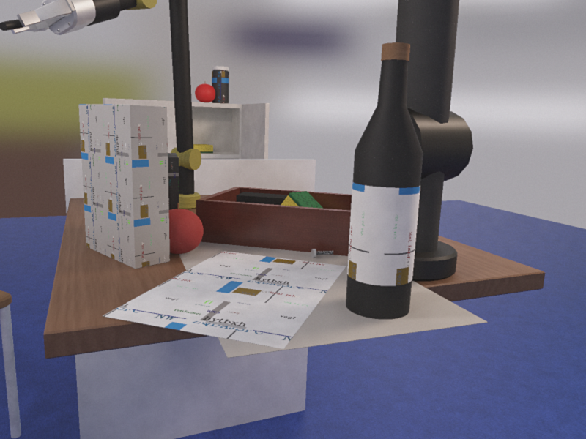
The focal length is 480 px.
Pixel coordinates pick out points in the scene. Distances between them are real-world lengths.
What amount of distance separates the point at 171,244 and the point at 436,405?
137.9 centimetres

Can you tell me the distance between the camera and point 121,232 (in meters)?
0.711

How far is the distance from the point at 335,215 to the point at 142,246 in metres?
0.307

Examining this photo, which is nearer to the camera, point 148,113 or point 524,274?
point 148,113

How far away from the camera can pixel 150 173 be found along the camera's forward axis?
690 millimetres

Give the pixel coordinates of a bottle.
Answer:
(385,199)

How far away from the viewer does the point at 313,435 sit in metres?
1.557

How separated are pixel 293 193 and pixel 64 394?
136.7 cm

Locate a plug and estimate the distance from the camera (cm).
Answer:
[11, 25], 71.9 cm

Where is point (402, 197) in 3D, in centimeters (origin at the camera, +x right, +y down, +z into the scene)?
(11.8, -2.4, 51.9)

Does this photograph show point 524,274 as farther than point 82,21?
No

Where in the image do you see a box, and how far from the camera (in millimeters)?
[126, 182], 683 millimeters

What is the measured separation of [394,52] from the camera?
510 millimetres

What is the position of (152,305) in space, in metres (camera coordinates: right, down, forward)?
(-0.163, 0.100, 0.563)

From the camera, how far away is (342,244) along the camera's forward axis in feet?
2.624

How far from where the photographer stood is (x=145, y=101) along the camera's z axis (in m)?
1.863

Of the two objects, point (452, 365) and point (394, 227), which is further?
point (452, 365)

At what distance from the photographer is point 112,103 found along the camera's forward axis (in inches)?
71.96

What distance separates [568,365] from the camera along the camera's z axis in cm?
208.1

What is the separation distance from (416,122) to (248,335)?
35.5 centimetres
